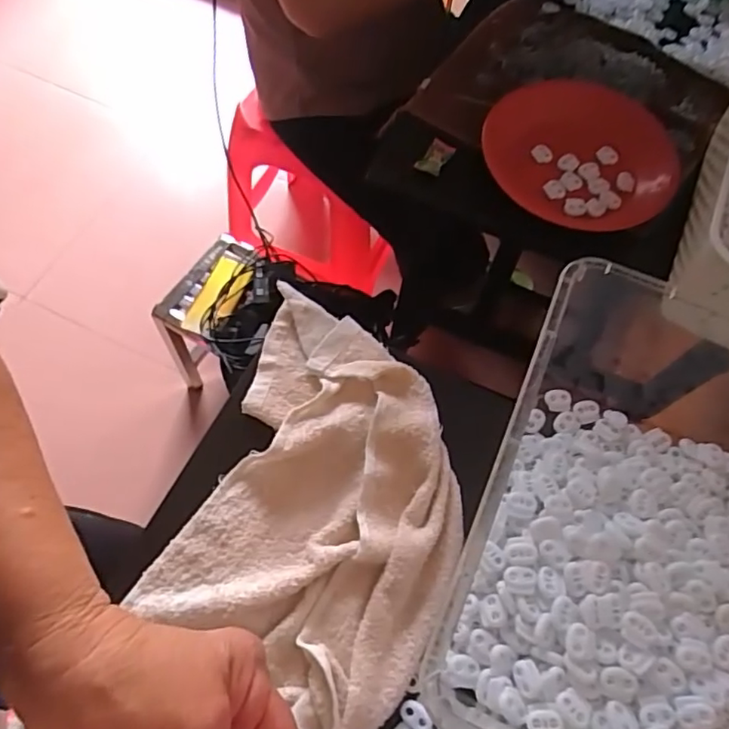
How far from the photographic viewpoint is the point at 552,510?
430 mm

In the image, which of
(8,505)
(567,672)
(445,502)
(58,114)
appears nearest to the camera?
(8,505)

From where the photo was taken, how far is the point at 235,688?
25.7 cm

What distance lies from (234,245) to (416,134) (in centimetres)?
53.6

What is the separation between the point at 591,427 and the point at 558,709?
21.4cm

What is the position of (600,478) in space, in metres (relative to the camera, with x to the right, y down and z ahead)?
(0.181, 0.088, 0.451)

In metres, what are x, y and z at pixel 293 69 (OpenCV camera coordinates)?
(-0.104, -0.433, 0.862)

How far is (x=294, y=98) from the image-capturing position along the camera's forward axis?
89.7 centimetres

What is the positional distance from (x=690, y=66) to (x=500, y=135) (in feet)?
0.923

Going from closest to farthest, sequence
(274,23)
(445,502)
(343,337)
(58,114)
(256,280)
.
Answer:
(445,502) → (343,337) → (274,23) → (256,280) → (58,114)

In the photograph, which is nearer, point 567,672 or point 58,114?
point 567,672

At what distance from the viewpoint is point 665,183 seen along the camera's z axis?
1.878 feet

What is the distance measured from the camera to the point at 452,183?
0.595m

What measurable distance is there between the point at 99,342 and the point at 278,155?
0.608 meters

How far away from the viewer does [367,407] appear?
0.468 m

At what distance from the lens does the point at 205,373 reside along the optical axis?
1.301 m

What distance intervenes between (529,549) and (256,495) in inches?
8.08

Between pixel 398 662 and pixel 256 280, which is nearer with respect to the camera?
pixel 398 662

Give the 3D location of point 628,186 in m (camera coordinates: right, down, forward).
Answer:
(0.275, -0.186, 0.613)

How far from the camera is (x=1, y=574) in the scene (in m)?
0.238

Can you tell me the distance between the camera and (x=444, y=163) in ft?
1.997

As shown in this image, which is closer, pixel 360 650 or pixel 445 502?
pixel 360 650

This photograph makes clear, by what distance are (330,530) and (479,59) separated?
56.8 centimetres
